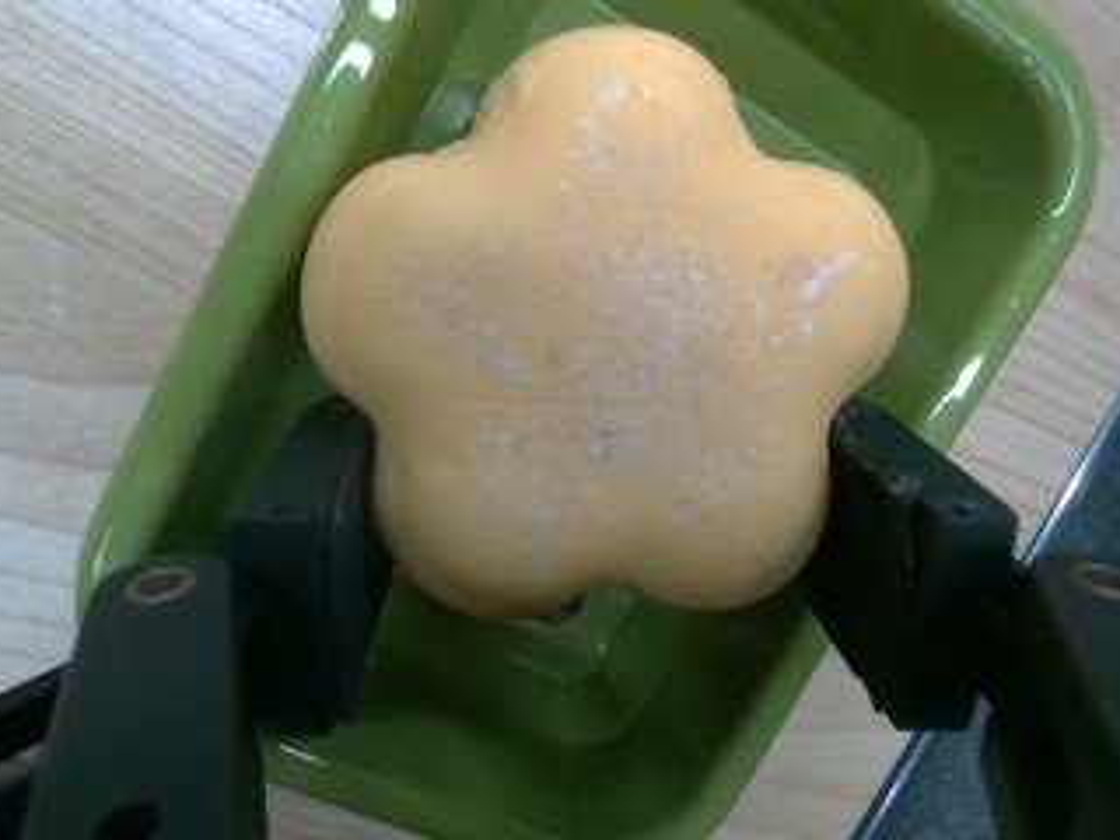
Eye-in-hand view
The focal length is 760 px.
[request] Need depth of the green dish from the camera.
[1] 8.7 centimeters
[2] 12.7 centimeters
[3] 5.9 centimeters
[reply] 2
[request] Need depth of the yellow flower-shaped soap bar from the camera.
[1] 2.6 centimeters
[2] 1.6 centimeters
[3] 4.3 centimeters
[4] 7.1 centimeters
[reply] 4
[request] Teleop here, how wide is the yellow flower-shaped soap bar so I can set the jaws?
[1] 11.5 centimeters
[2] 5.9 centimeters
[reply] 2
